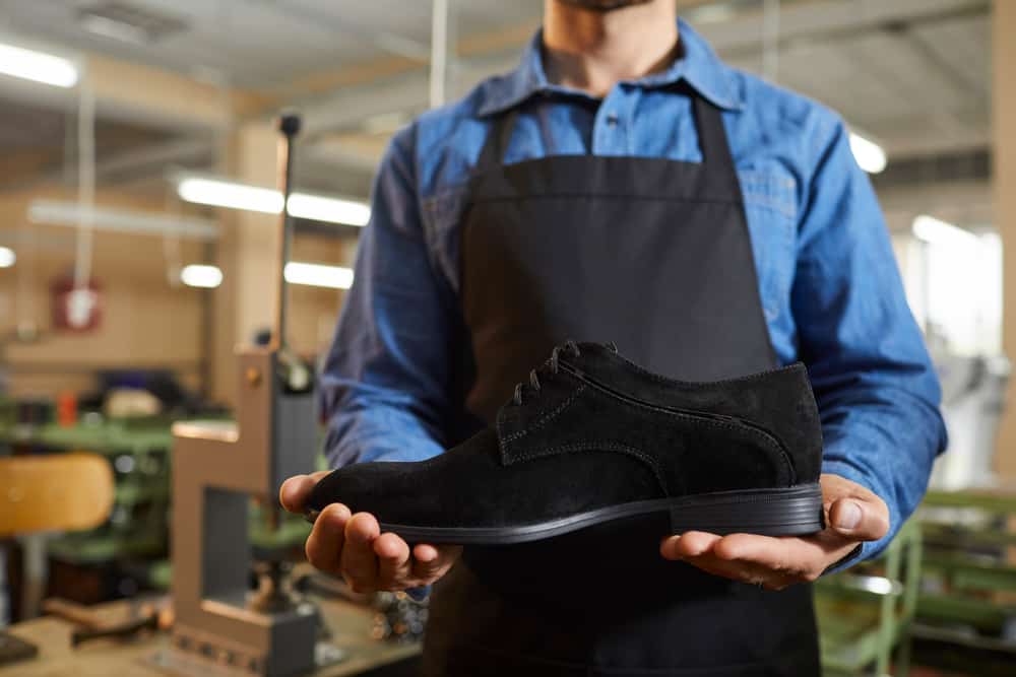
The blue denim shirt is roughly 0.438 m across.
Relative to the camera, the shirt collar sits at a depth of 1.150 m.
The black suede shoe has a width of 0.115 m.
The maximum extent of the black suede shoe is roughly 0.341 m.
